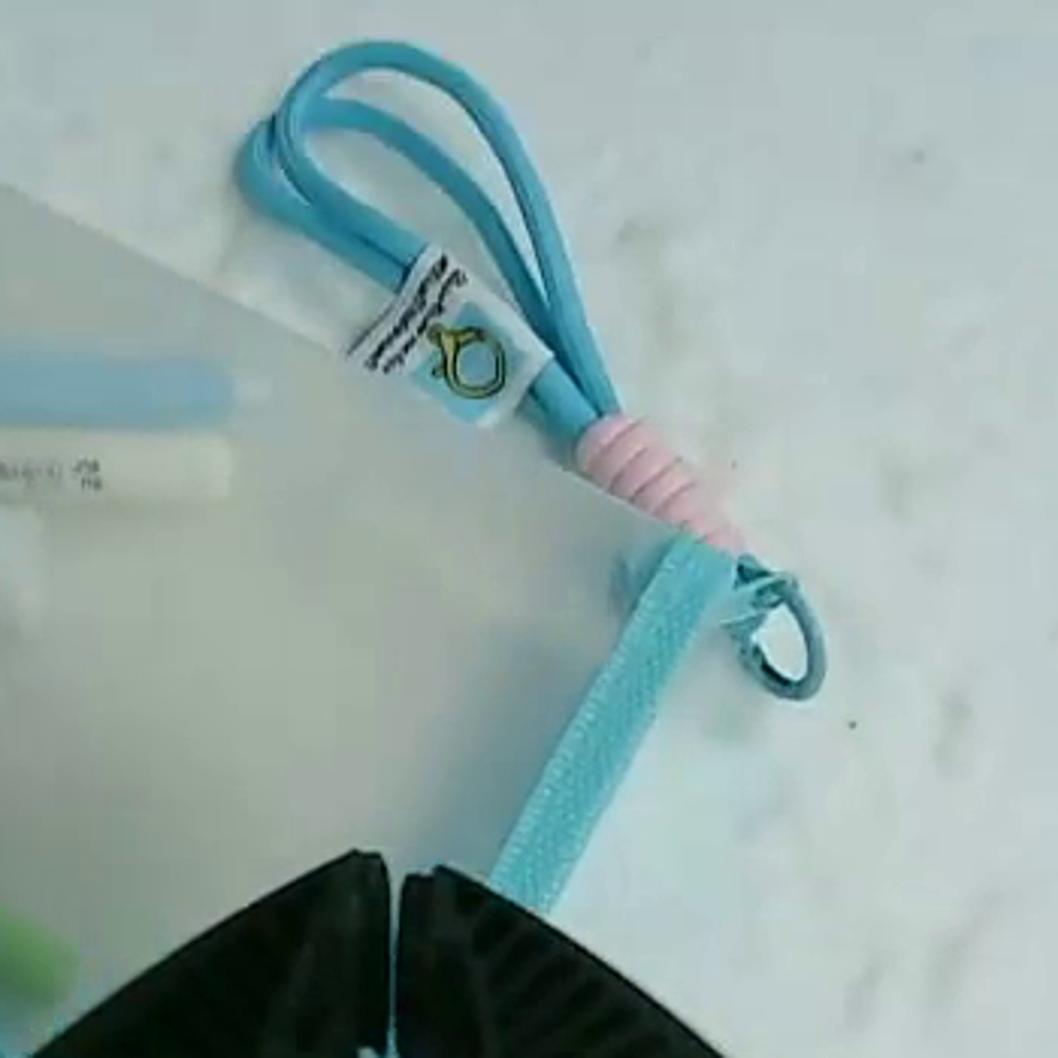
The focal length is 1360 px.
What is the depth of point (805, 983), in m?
0.21
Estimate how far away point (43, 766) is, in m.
0.21
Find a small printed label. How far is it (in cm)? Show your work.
Pixel: (457, 337)
Opposite edges: (394, 302), (523, 397)
Size in the image = sqrt((523 - 394)^2 + (397 - 302)^2) = 160 px
True size ≈ 2.9 cm
Depth = focal length * true size / size in the image = 1360 * 2.9 / 160 = 24.6 cm
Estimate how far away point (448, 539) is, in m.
0.23
